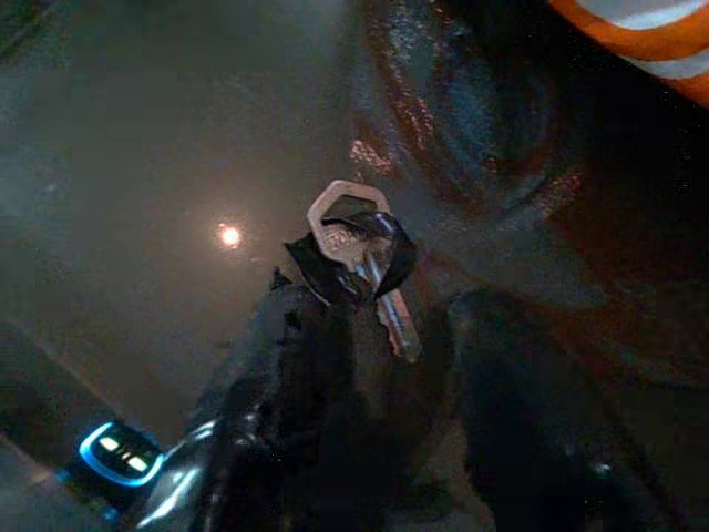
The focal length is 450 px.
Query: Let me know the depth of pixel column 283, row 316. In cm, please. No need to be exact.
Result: 8 cm
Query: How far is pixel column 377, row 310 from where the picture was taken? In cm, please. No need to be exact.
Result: 12 cm
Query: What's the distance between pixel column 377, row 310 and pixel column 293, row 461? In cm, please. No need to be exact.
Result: 5 cm
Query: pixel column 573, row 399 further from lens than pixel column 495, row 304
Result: no
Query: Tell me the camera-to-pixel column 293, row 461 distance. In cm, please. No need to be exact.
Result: 7 cm
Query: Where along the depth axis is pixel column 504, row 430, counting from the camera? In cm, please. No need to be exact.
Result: 7 cm
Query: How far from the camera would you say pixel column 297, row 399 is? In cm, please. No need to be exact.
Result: 7 cm
